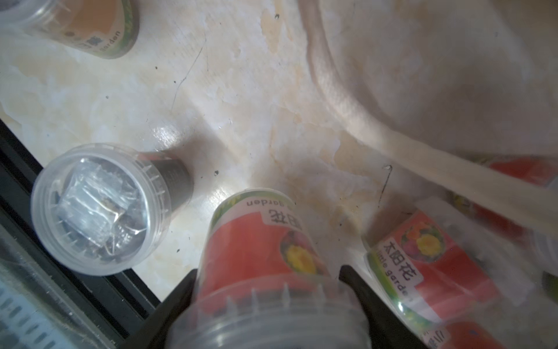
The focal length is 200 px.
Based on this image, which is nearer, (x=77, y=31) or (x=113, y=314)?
(x=77, y=31)

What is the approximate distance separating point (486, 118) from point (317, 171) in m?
0.141

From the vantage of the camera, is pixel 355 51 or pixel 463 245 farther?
pixel 355 51

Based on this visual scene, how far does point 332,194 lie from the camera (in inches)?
6.60

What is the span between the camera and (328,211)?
0.170 metres

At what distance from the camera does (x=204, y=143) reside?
0.164m

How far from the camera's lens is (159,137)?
164mm

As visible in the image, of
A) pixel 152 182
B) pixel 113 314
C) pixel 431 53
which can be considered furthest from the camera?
pixel 113 314

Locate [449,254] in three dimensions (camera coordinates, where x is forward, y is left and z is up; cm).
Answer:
(11.6, -10.5, -4.7)

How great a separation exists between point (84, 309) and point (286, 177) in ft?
0.731

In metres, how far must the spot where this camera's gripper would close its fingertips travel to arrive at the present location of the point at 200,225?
0.102

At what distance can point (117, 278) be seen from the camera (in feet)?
0.595

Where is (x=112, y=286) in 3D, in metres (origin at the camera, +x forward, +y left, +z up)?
(0.182, 0.150, -0.102)

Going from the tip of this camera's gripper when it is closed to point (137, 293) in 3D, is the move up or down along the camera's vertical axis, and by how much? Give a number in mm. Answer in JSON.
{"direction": "down", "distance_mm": 58}

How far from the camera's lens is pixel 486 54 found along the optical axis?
0.152 meters

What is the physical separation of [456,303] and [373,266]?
4.5 cm

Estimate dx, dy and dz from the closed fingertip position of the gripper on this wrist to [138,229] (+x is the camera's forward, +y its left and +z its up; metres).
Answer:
(0.018, 0.078, 0.019)

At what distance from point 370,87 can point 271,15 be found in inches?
3.73

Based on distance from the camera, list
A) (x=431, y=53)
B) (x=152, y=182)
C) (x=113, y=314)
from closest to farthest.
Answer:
(x=152, y=182)
(x=431, y=53)
(x=113, y=314)

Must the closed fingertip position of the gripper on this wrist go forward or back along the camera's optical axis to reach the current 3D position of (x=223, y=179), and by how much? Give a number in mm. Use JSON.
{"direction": "forward", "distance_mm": 73}

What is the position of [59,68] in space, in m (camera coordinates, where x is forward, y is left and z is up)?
(0.160, 0.175, 0.077)

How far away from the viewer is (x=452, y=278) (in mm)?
114

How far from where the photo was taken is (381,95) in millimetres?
157

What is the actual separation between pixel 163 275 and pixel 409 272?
19.9 centimetres

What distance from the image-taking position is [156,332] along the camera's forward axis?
0.060m

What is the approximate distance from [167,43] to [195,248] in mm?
162
